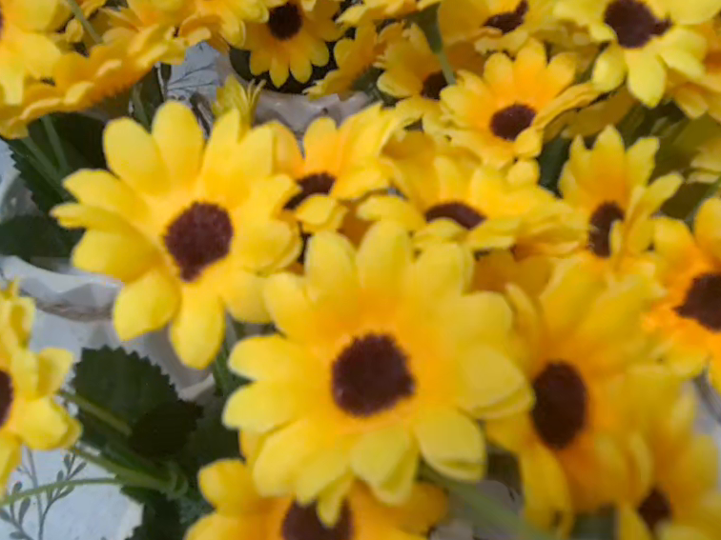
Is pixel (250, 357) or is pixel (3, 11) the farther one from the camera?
pixel (3, 11)

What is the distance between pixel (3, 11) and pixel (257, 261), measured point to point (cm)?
7.9

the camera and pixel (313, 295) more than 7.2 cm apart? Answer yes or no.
Yes

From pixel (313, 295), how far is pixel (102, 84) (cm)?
7.5

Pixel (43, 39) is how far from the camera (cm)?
13.3

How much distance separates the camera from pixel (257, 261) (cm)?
10.8

